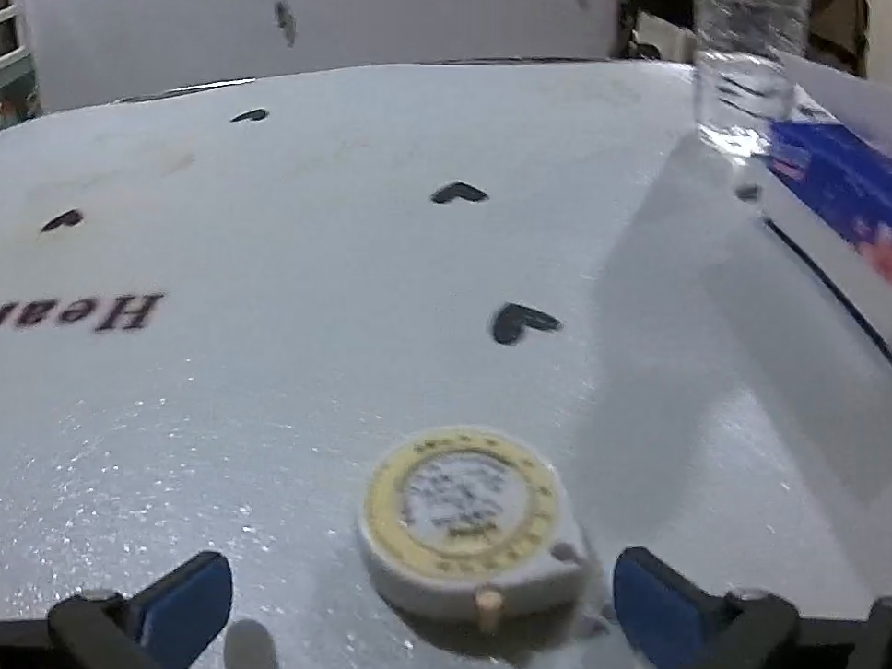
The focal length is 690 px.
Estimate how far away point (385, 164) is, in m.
0.37
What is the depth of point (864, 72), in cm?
91.6
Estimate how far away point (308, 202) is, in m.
0.34
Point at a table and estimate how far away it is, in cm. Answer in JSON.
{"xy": [248, 415], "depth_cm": 21.8}
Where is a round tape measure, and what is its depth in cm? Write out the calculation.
Position in the image: (472, 534)
Edges: (367, 565), (563, 495)
Apparent size = sqrt((563 - 367)^2 + (565 - 495)^2) = 208 px
True size ≈ 5.0 cm
Depth = focal length * true size / apparent size = 690 * 5.0 / 208 = 16.6 cm
